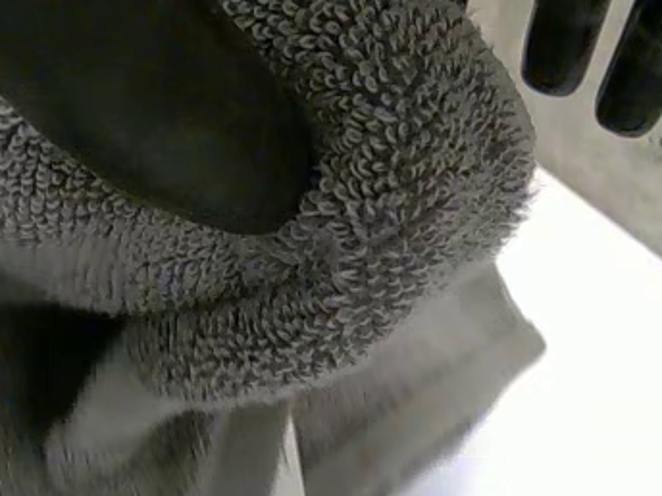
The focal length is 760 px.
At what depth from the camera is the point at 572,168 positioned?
690 millimetres

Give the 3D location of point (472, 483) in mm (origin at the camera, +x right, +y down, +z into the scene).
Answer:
(79, 131, 416)

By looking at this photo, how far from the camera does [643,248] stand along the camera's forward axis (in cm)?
65.9

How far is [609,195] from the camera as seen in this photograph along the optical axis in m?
0.68

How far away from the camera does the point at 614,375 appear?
52.2 cm

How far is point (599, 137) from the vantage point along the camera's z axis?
67.5cm

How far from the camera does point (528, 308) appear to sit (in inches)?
21.18

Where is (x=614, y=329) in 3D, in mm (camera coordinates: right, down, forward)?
(210, 61, 557)

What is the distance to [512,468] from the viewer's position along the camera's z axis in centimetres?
43.3

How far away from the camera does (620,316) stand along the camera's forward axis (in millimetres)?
571

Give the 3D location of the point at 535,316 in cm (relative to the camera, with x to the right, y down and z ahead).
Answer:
(14.4, 4.8, 53.4)

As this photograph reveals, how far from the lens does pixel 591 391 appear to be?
0.50 meters
